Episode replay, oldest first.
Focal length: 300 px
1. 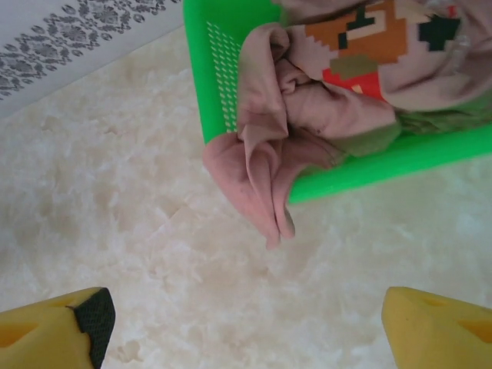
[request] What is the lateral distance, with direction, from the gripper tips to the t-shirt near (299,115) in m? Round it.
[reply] right 0.05
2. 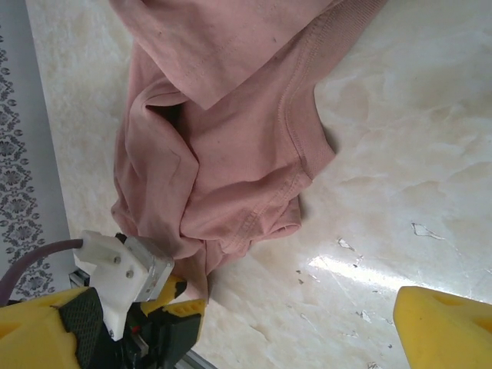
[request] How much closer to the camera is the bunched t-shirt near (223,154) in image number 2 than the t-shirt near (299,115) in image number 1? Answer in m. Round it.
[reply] 0.04
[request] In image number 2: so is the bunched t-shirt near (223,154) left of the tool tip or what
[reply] yep
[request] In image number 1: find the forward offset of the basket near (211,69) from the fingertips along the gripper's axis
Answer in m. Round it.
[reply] 0.23
